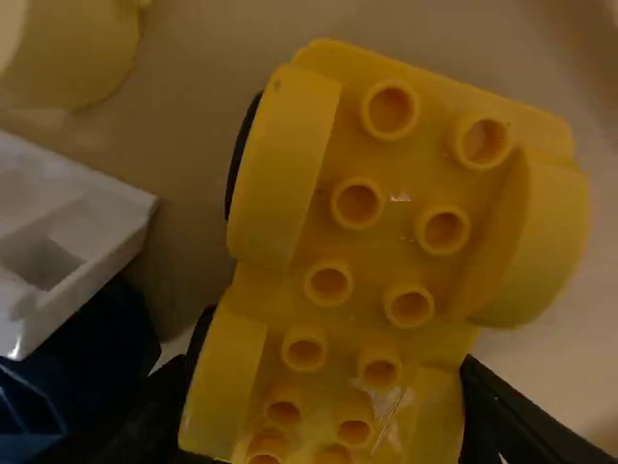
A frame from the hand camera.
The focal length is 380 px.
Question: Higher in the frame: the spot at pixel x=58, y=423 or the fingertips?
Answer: The fingertips.

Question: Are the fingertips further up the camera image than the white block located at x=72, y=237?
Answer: No.

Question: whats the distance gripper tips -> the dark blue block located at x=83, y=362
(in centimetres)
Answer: 5.2 cm.

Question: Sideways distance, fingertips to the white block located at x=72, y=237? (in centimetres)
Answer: 4.8 cm left.

